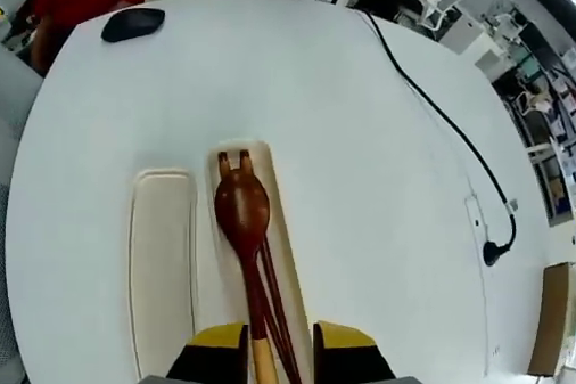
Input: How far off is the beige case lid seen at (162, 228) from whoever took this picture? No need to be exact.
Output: 17 cm.
